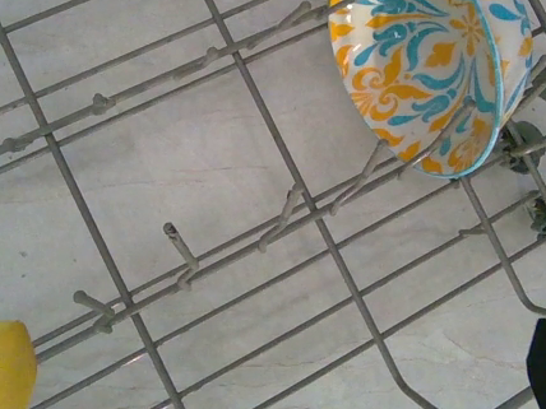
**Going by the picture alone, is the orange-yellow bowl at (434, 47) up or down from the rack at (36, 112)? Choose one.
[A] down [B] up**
B

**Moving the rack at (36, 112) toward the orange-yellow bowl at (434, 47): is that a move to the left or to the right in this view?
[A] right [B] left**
A

